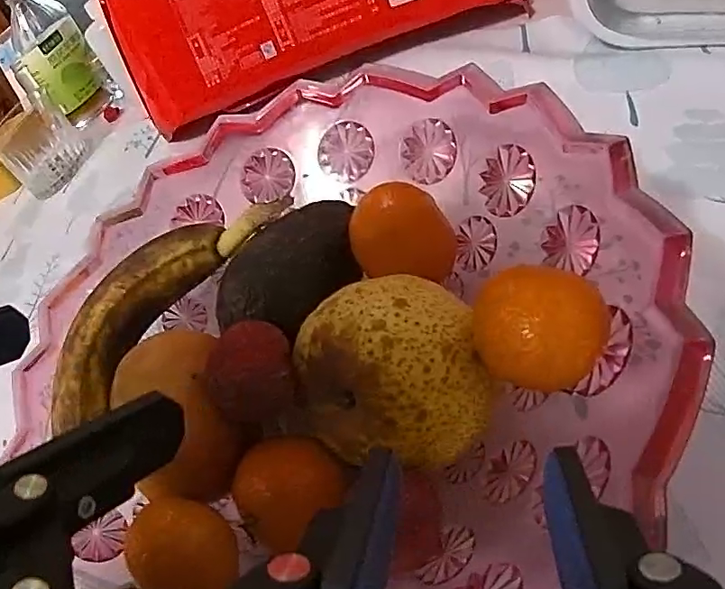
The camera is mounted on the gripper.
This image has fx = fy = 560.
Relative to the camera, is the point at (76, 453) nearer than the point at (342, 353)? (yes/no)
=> Yes
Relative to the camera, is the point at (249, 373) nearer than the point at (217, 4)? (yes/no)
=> Yes
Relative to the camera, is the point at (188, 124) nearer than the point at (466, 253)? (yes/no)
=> No
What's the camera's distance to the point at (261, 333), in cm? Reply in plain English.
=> Looks like 17.6 cm.
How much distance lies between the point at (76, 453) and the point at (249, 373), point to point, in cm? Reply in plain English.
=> roughly 7.5 cm
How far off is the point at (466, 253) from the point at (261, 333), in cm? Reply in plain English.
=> I'd say 9.4 cm.
